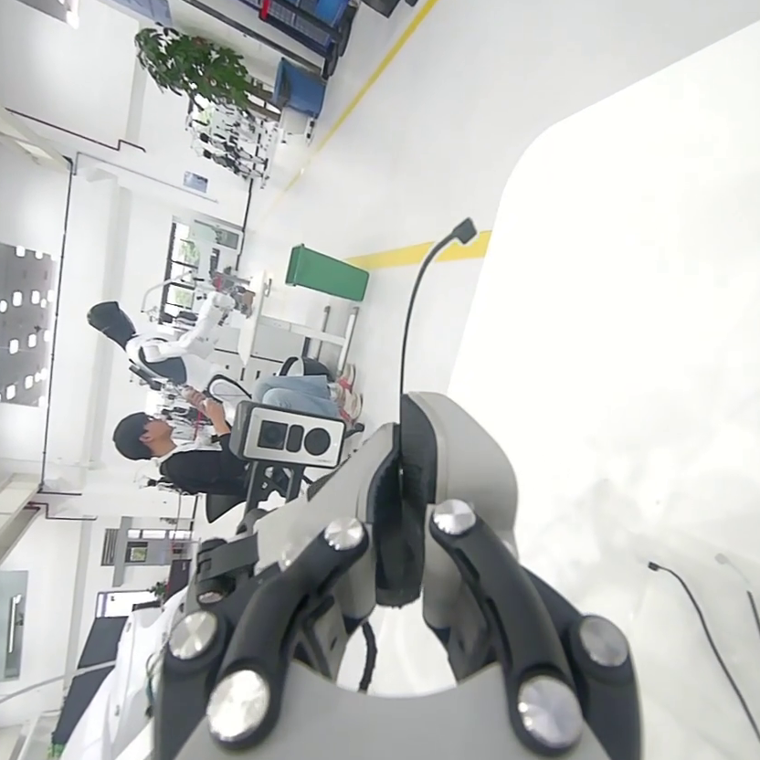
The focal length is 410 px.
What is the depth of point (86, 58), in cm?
463.4
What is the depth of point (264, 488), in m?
0.275
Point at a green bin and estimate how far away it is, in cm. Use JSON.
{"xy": [311, 270], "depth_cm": 238.9}
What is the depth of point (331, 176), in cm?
354.6
